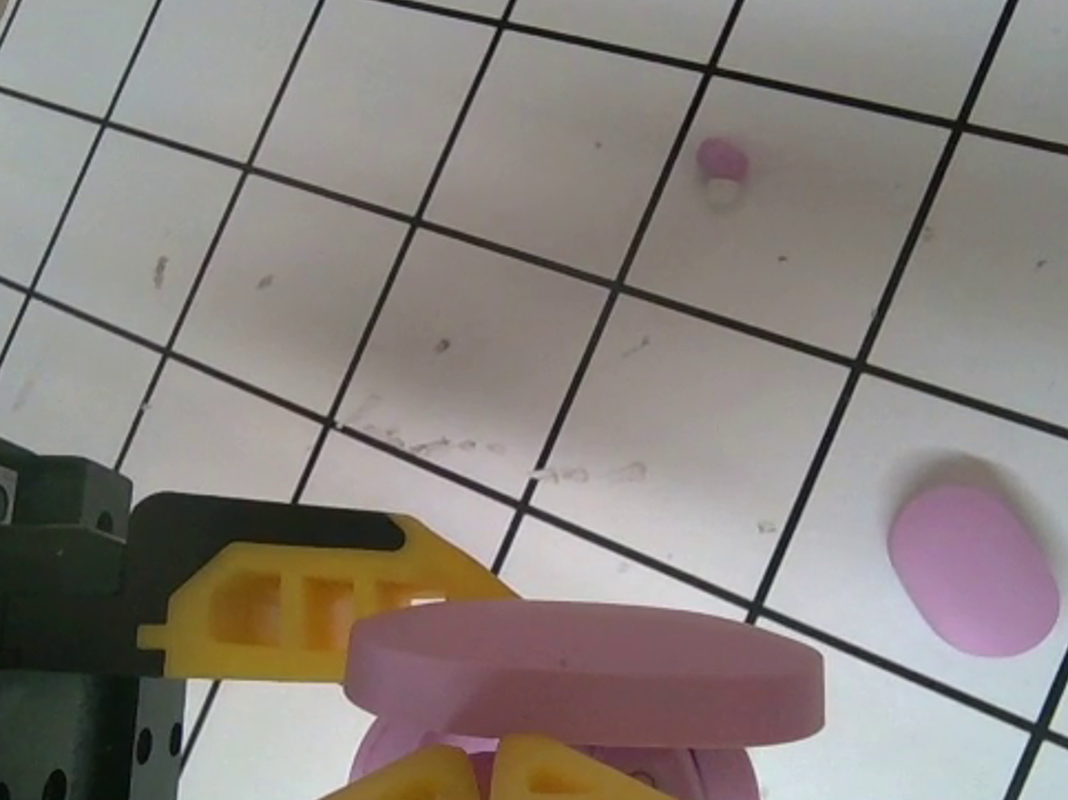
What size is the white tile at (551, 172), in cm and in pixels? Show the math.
Real size ≈ 9.4 cm
Edges: (524, 248), (597, 51)
Apparent size = sqrt((597 - 524)^2 + (248 - 51)^2) = 210 px
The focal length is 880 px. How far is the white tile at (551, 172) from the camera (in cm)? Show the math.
Depth = focal length * real size / apparent size = 880 * 9.4 / 210 = 39.4 cm
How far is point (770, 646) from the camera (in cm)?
11.2
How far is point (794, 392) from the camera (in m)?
0.336
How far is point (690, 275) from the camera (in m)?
0.355
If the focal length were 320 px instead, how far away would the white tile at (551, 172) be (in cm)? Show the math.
Depth = focal length * real size / apparent size = 320 * 9.4 / 210 = 14.3 cm
